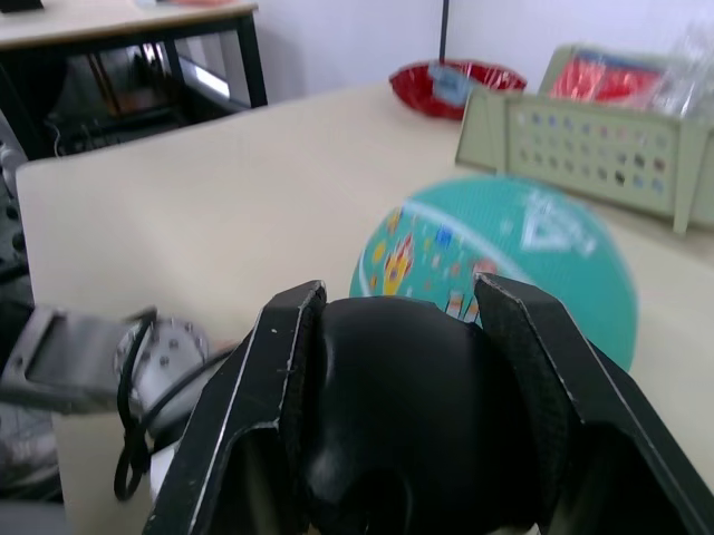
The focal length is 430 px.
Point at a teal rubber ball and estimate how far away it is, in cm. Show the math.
Position in the image: (511, 227)
Opposite edges: (382, 223), (635, 291)
Size in the image = sqrt((635 - 382)^2 + (291 - 223)^2) = 262 px
Physical size ≈ 14.5 cm
Depth = focal length * physical size / size in the image = 430 * 14.5 / 262 = 23.8 cm
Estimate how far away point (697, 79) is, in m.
0.484
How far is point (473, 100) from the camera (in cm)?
54.6
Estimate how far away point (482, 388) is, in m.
0.069
